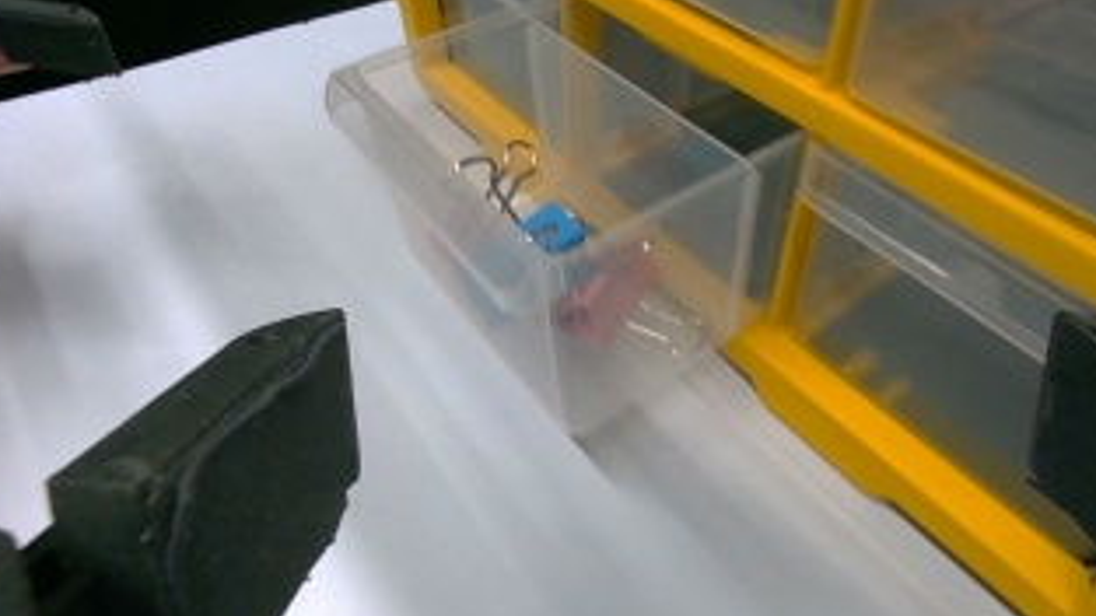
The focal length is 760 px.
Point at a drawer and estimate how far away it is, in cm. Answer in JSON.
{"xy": [600, 313], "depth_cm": 20.3}
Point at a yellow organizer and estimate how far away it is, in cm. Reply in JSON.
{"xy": [1059, 54], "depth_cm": 15.2}
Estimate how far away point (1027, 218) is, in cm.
16.5
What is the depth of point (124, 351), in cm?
29.3
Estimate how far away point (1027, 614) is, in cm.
21.1
